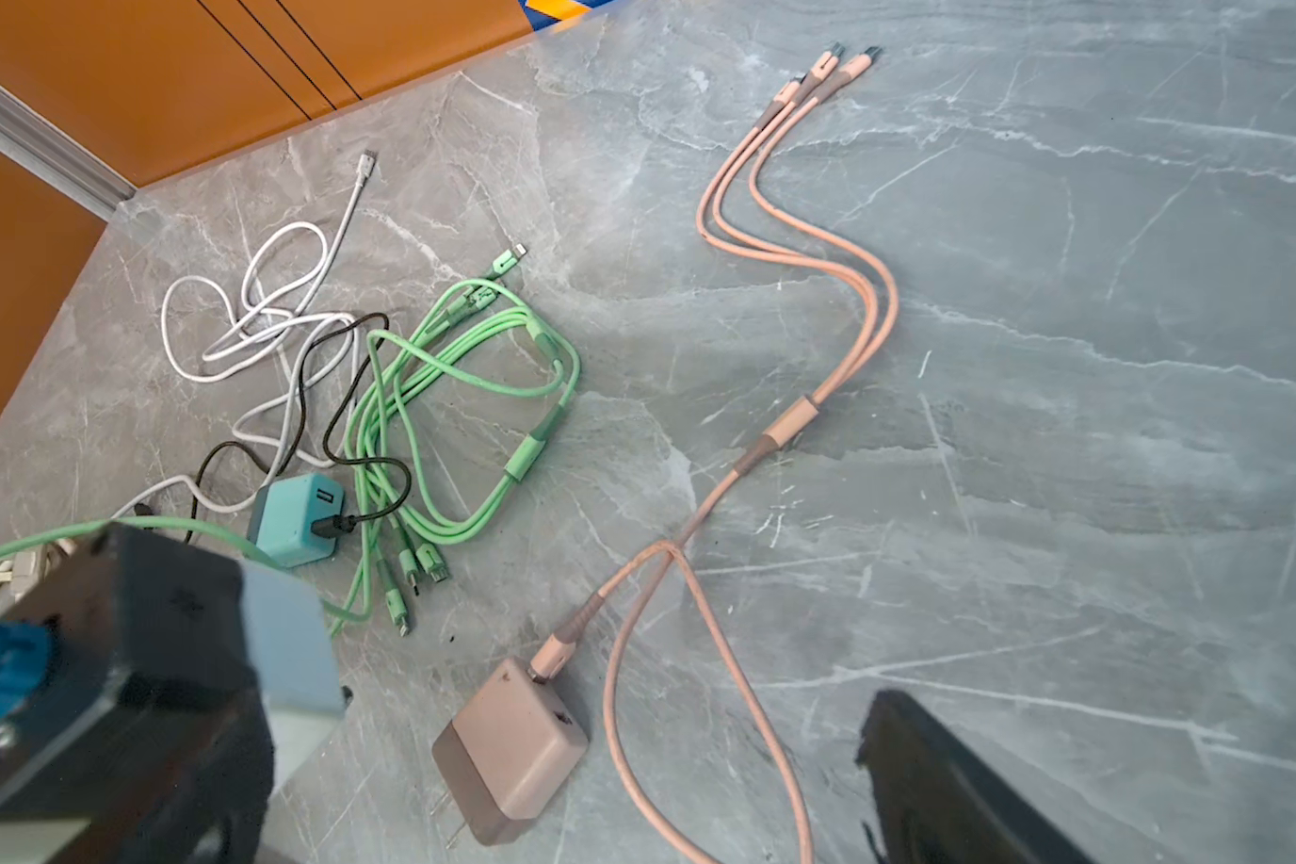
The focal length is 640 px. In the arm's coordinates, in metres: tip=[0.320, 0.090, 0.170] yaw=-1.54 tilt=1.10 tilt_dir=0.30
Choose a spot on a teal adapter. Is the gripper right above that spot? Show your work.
Teal adapter: at (296, 502)
Going straight down, the gripper lands at: (775, 760)
Error right in the image ≈ -0.227 m
Error up in the image ≈ 0.116 m
Image right, in the arm's axes = (cos(yaw), sin(yaw)) = (cos(-1.54), sin(-1.54)) = (0.031, -1.000)
Image up, in the arm's axes = (-sin(yaw), cos(yaw)) = (1.000, 0.031)
Move = error right * image right + error up * image up = -0.227 * (0.031, -1.000) + 0.116 * (1.000, 0.031) = (0.109, 0.231) m
Goal = tip + move = (0.320, 0.090) + (0.109, 0.231) = (0.429, 0.321) m
Distance to move = sqrt(0.109^2 + 0.231^2) = 0.255 m
Lined up (within 0.02 m)? 0.255 >= 0.02, so no
